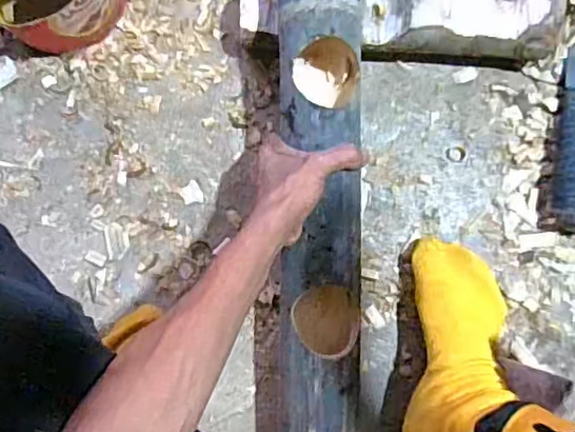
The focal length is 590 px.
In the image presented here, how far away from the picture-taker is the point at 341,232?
0.520 meters

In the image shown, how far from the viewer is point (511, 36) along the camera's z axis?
584 millimetres

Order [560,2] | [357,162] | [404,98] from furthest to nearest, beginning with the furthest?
[404,98] > [560,2] > [357,162]

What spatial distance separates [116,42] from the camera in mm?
624

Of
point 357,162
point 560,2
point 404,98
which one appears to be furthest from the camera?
point 404,98

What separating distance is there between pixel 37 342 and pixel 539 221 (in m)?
0.489

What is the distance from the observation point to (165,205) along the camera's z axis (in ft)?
2.040

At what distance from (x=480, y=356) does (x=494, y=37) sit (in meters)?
0.296

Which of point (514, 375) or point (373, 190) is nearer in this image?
point (514, 375)

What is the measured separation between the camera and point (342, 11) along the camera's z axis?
513 millimetres

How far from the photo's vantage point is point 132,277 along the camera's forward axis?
2.030ft

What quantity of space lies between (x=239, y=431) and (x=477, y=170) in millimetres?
358

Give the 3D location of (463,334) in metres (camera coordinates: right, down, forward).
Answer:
(0.154, 0.104, 0.561)

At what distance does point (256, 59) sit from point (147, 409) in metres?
0.403

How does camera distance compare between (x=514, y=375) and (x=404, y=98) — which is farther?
(x=404, y=98)

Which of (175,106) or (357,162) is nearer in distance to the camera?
(357,162)

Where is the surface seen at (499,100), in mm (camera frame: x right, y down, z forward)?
(214, -119, 635)

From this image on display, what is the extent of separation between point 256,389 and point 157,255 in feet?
0.558

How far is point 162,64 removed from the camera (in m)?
0.628

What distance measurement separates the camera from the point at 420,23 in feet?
1.904

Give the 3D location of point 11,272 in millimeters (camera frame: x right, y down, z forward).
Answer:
(-167, 34, 341)

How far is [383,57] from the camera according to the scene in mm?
612

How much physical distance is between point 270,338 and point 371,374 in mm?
105
